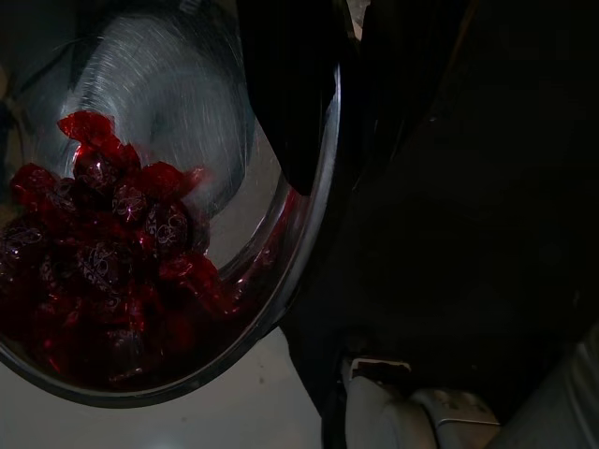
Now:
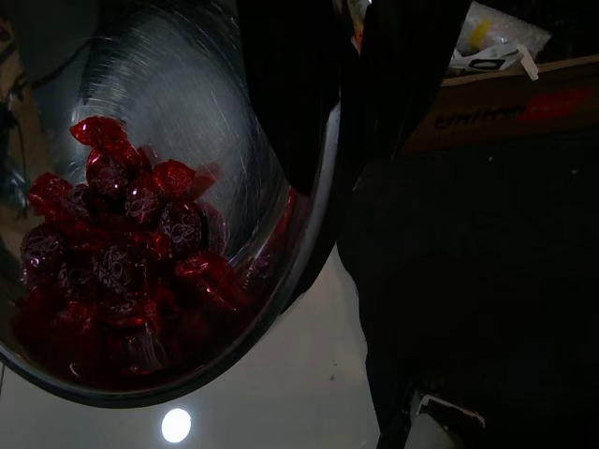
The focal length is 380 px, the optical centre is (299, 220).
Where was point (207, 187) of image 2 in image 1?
moved
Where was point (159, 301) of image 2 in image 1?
moved
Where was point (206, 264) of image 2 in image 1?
moved
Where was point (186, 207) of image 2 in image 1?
moved
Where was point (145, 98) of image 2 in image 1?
moved
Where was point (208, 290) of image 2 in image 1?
moved
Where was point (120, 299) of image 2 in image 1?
moved
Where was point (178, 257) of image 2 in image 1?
moved
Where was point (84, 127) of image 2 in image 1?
moved
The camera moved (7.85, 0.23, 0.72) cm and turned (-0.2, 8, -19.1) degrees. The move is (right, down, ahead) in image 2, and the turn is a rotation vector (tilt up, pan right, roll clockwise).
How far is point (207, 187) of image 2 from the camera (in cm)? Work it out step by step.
Same point in image 1: it moved, so can't triangulate
Estimated depth ≈ 15.2 cm
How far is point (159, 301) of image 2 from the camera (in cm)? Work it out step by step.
Same point in image 1: it moved, so can't triangulate
Estimated depth ≈ 15.8 cm
